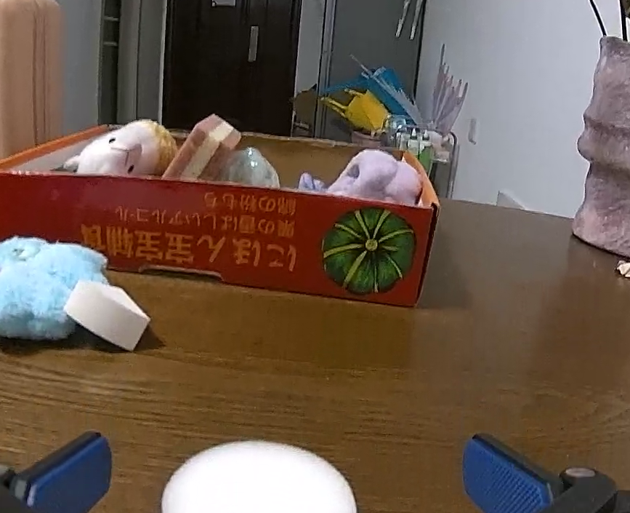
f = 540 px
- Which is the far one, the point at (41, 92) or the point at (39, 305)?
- Farther: the point at (41, 92)
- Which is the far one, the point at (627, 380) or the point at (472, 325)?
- Farther: the point at (472, 325)
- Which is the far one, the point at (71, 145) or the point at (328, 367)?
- Farther: the point at (71, 145)
